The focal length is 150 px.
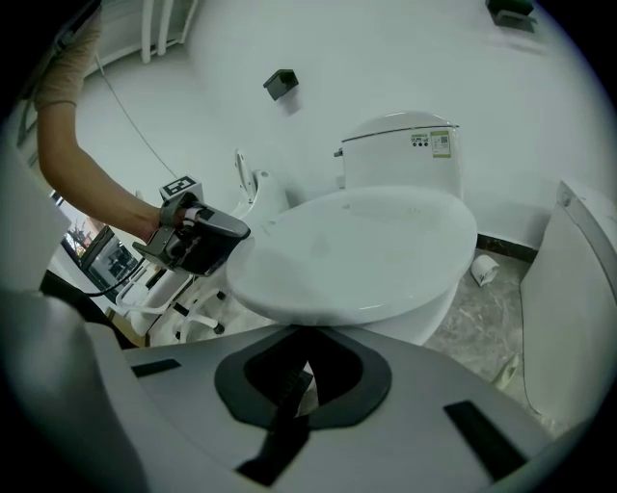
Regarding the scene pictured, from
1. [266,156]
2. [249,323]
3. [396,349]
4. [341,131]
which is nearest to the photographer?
[396,349]

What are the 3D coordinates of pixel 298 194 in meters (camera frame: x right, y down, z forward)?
(-0.101, -0.495, 1.256)

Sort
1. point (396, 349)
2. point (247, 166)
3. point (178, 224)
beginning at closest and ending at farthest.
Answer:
1. point (396, 349)
2. point (178, 224)
3. point (247, 166)

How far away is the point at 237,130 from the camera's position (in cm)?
109.6

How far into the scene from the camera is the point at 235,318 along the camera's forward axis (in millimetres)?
803

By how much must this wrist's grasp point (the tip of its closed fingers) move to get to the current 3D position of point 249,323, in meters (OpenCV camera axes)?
(-0.341, 0.374, 0.647)

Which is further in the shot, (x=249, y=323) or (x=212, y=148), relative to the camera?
(x=212, y=148)

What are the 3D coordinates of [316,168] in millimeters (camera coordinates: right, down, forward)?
(49, -568, 941)

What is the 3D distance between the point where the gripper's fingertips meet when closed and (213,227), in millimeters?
176

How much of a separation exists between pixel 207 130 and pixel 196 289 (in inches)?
65.76

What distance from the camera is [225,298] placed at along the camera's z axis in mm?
979

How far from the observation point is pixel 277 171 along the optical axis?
122.0cm

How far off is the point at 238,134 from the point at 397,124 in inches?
58.10

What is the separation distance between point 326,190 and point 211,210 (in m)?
0.957

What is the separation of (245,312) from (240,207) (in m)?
0.852

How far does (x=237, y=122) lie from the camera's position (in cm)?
101.8

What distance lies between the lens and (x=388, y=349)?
63 mm

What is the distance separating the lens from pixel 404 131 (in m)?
0.300

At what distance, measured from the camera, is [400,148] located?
33.6 cm

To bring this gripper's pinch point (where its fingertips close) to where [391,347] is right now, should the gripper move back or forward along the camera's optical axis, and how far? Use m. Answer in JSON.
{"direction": "back", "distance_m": 0.042}

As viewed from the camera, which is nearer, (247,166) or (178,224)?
(178,224)

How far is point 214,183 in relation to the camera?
1.337m

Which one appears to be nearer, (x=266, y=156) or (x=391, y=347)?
(x=391, y=347)

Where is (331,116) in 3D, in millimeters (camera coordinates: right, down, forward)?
(115, -719, 620)

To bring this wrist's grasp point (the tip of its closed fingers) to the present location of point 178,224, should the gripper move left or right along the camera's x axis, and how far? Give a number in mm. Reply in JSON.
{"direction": "left", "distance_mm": 195}

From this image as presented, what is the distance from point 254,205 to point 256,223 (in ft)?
0.414

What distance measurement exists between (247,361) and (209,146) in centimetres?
190.0
